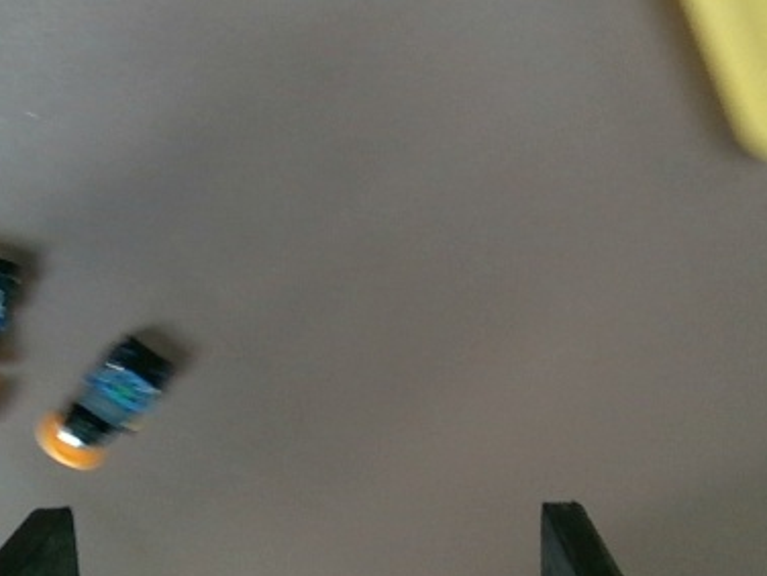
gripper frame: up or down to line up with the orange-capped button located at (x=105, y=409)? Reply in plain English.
In the gripper's own frame, the vertical direction toward the orange-capped button located at (x=105, y=409) is down.

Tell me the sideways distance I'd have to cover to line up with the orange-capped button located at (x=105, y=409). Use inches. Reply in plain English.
Centering the tool tip on the orange-capped button located at (x=105, y=409) calls for a sideways translation of 5.4 in left.

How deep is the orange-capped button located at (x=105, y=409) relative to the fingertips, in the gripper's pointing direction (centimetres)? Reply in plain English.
Along where the gripper points, the separation between its tips and the orange-capped button located at (x=105, y=409) is 29.0 cm.

